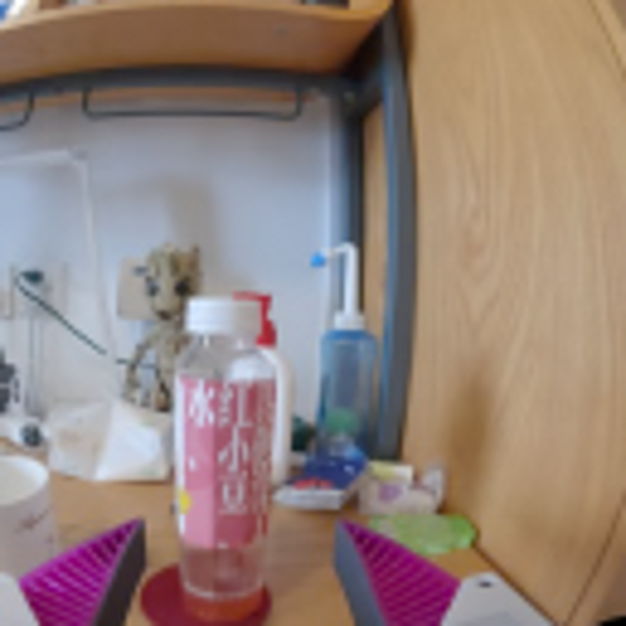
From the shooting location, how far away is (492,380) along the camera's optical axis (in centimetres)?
33.0

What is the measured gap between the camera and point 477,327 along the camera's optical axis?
0.36m

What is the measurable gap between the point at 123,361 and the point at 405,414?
1.262ft

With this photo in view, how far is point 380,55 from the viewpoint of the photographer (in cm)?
45.7

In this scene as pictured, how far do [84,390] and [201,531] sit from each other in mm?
471

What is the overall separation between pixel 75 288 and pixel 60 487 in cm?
32.4

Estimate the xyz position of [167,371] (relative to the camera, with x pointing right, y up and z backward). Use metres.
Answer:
(-0.173, -0.068, -0.485)

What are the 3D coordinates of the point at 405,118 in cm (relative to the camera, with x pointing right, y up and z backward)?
(11.7, 22.9, -45.7)

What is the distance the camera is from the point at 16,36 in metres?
0.31

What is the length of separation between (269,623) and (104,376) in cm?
48.0

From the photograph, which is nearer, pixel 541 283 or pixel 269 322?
pixel 541 283

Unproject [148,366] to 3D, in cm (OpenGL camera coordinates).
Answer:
(-20.7, -6.6, -50.5)

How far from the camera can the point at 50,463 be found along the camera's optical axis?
0.36 meters

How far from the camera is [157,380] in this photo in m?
0.49

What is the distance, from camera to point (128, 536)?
11.9cm

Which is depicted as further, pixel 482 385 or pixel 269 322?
pixel 269 322

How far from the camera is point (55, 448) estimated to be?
35.7 centimetres

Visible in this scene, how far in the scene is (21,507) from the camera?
0.549ft

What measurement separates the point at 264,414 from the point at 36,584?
0.14 metres

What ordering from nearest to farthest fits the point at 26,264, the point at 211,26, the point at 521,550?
the point at 521,550
the point at 211,26
the point at 26,264

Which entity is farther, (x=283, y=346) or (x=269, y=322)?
(x=283, y=346)

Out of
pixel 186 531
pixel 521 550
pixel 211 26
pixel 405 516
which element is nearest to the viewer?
pixel 186 531

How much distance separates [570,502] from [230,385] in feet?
0.77
